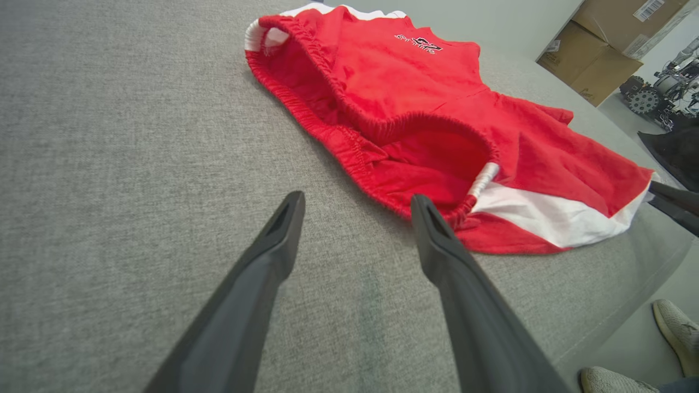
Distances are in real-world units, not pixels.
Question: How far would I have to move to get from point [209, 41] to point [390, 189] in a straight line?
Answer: roughly 6.7 in

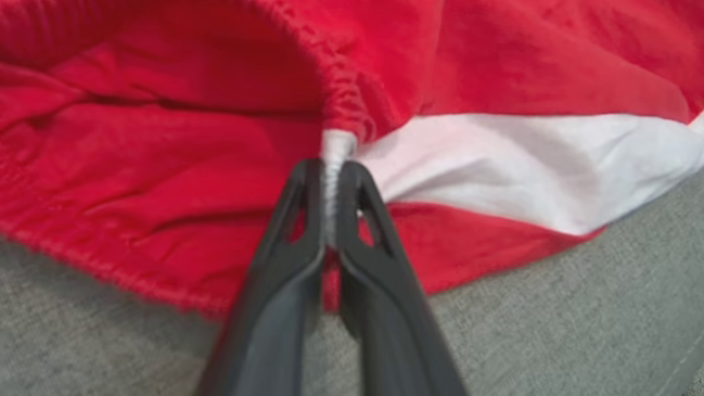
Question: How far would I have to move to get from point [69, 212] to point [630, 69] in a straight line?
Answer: roughly 7.3 in

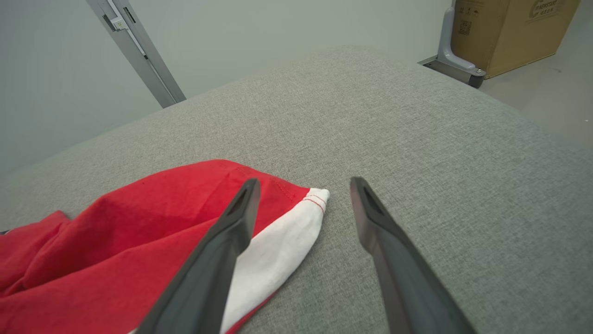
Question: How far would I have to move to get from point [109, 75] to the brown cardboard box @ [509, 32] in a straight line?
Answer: roughly 46.8 in

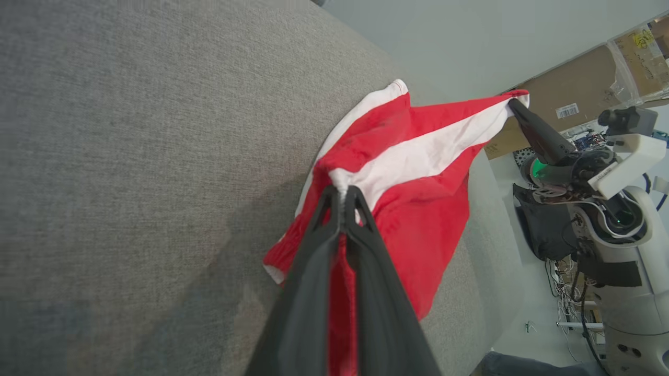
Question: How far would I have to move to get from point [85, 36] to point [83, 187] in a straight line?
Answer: roughly 3.0 in

